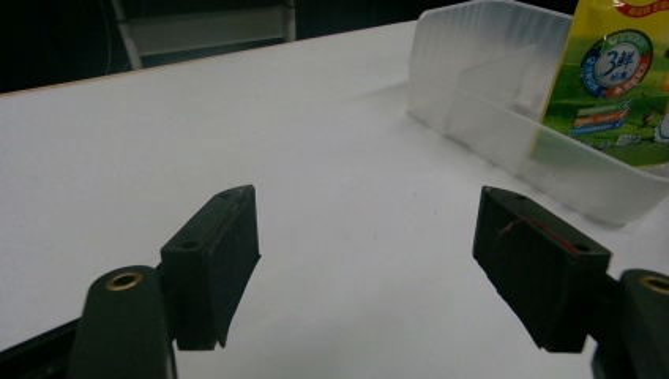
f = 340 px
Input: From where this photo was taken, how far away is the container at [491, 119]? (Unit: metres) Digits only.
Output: 0.275
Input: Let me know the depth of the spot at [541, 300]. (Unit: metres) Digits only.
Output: 0.071
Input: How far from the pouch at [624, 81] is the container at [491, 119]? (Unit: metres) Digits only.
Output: 0.090
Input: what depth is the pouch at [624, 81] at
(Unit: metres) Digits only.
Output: 0.244
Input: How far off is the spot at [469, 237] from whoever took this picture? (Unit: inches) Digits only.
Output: 9.1
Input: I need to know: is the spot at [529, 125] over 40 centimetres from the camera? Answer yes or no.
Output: No
